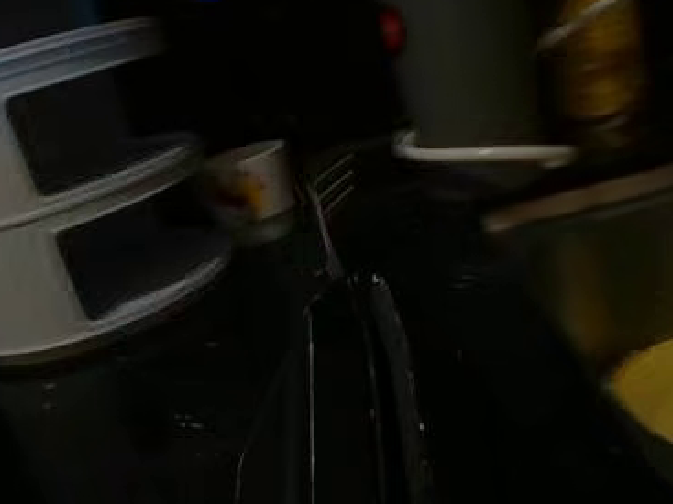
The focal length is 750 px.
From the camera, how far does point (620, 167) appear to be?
60.6cm

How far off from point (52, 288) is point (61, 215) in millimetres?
52

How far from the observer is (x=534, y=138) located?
59.1 cm

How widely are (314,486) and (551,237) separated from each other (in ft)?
1.740

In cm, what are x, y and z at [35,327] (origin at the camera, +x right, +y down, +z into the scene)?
(-21.2, 5.3, 52.0)

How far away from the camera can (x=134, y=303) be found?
53.4 centimetres

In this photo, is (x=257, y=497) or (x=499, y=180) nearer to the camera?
(x=257, y=497)

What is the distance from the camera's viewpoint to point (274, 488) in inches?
2.84

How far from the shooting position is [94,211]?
1.687 ft

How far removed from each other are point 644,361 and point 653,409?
0.140 ft

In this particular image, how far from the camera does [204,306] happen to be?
0.567 m

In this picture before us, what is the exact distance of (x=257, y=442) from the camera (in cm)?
8.0

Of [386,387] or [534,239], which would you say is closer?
[386,387]

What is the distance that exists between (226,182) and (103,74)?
14.2 cm

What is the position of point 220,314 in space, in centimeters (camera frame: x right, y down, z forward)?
(-8.4, 4.5, 54.4)

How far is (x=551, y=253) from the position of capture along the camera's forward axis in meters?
0.570

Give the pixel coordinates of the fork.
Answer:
(321,222)
